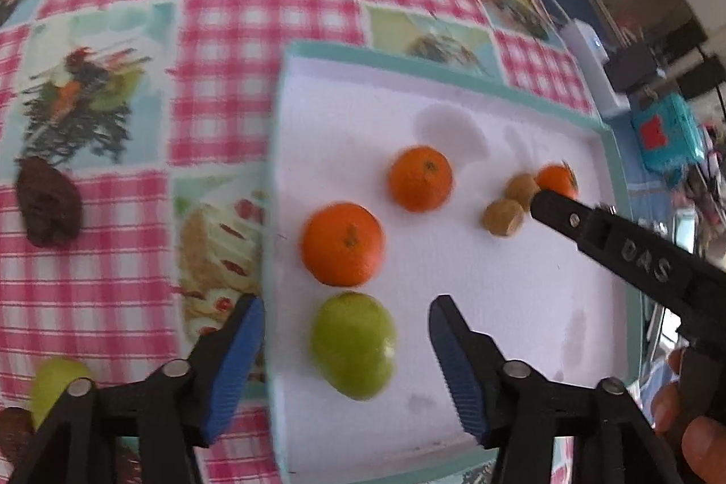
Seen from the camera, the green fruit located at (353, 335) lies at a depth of 5 inches.
